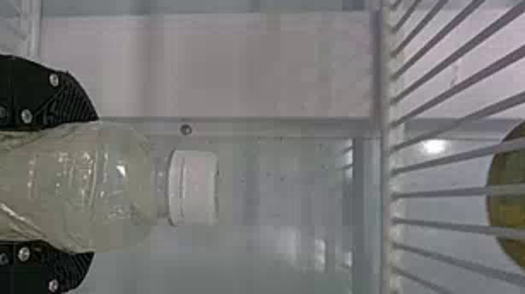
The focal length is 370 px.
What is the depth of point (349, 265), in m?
0.287
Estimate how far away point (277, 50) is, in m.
0.284
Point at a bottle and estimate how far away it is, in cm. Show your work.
Pixel: (67, 185)
Opposite edges: (63, 125), (63, 250)
Size in pixels = 250 - 125 = 125 px
Real size ≈ 4.8 cm
Distance = focal length * real size / size in pixels = 370 * 4.8 / 125 = 14.2 cm
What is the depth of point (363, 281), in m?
0.284
